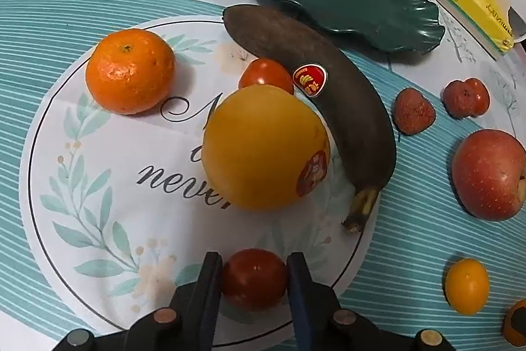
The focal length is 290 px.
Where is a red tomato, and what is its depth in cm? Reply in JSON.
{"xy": [253, 278], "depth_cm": 10.9}
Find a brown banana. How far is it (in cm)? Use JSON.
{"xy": [326, 81], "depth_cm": 14.3}
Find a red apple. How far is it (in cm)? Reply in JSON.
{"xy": [490, 173], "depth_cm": 13.4}
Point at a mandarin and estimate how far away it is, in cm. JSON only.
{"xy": [129, 71], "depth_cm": 11.5}
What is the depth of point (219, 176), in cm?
11.1
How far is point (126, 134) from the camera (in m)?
0.138
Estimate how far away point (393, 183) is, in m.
0.164
